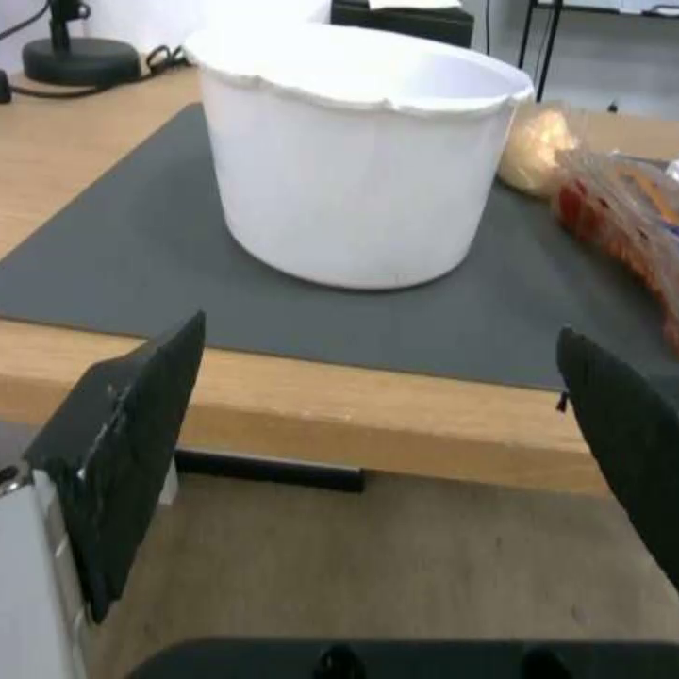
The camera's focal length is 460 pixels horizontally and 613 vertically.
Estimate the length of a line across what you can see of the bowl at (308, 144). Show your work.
Physical size ~ 18.1 cm
Edge pixels: (205, 118), (490, 191)
Size in pixels = sqrt((490 - 205)**2 + (191 - 118)**2) = 294 px
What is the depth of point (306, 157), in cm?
24.2
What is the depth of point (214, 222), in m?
0.34
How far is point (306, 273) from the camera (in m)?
0.28
